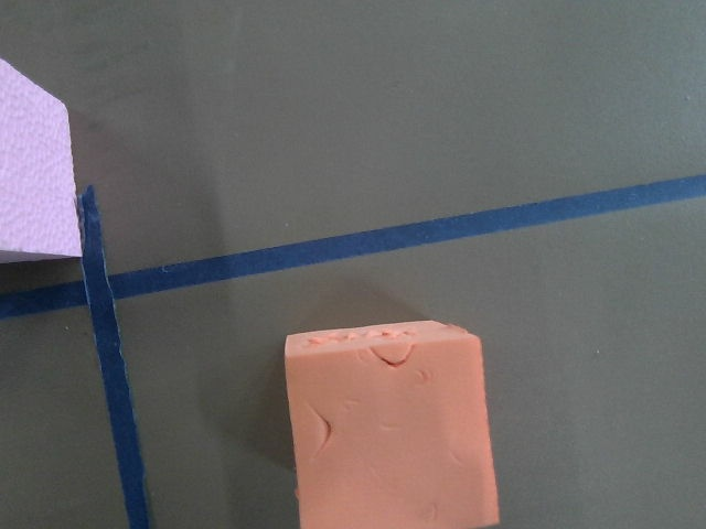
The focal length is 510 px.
Query: Checking: how far is pixel (468, 505) from my camera right now (m)? Return JSON.
Result: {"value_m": 0.157}
Query: Say the depth of pixel (73, 34). Give it in m. Return JSON.
Result: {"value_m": 0.203}
Query: Pixel (408, 369) and pixel (174, 438): which is further from the camera? Return JSON.
Result: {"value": "pixel (174, 438)"}
Query: What distance is there between pixel (429, 285) and pixel (408, 369) (m)? Return JSON.
Result: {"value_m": 0.069}
Query: distance from pixel (360, 189) to pixel (468, 505) (m)? Return JSON.
Result: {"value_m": 0.126}
Query: Pixel (348, 495) to pixel (174, 438), how far (m)? Return JSON.
Result: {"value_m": 0.087}
